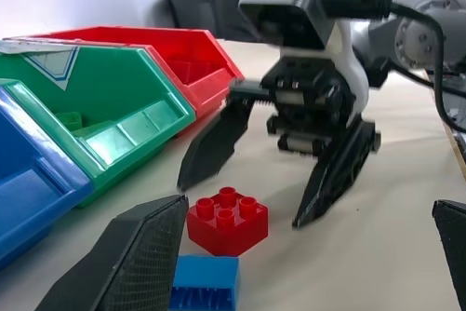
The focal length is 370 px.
How far should the blue block at 206,279 move left/right, up/down and forward/back, in the camera's frame, to reach where the red block at 227,223 is?
A: right: 0 centimeters, down: 2 centimeters, forward: 3 centimeters B: right: 0 centimeters, up: 2 centimeters, forward: 3 centimeters
Answer:
B
if the fingers only open to 1.8 centimeters, is the red block at 227,223 narrow enough for them?
A: No B: Yes
Answer:
A
